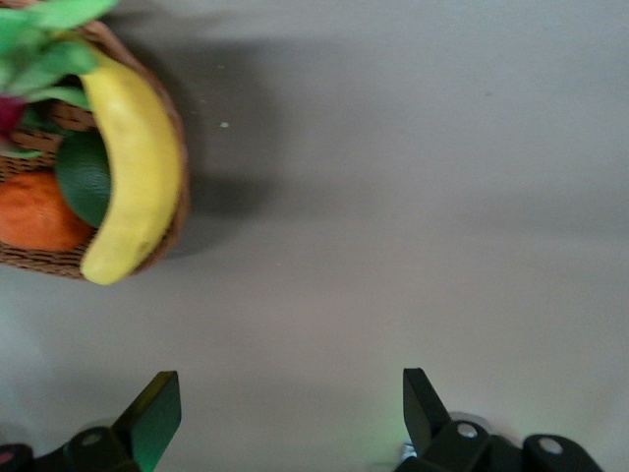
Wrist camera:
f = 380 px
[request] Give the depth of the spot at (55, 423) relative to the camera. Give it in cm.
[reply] 63.5 centimetres
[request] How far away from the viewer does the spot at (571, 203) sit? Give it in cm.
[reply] 32.3 centimetres
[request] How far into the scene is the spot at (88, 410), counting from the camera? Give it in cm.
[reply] 60.0 centimetres
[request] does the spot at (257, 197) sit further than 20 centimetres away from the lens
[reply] yes
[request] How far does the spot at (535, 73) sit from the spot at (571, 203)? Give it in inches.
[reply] 4.7 inches
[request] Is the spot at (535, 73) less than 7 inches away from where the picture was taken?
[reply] no
